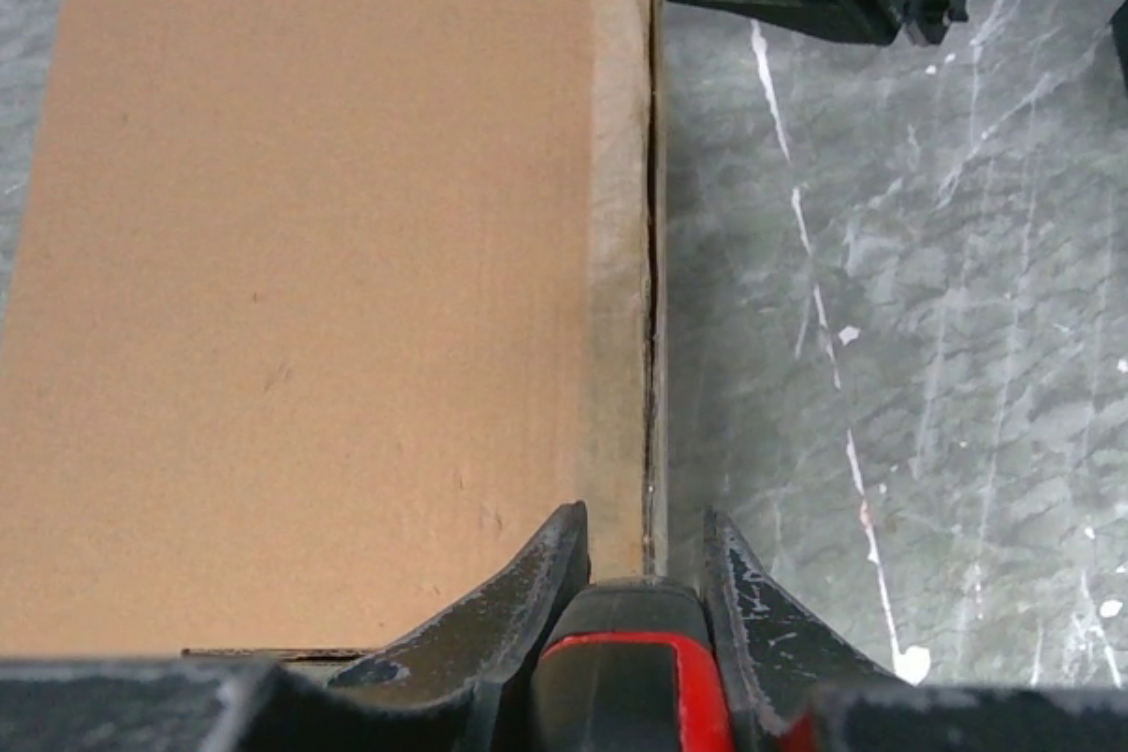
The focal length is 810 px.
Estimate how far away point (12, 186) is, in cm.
30.2
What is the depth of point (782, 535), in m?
0.298
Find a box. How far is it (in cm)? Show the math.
Position in the image: (326, 375)
Edges: (6, 314), (653, 314)
Span in the image = 653 - 6 = 647 px
Actual span ≈ 18.8 cm
Depth = focal length · actual span / span in the image = 810 · 18.8 / 647 = 23.5 cm
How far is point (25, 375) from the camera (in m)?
0.228
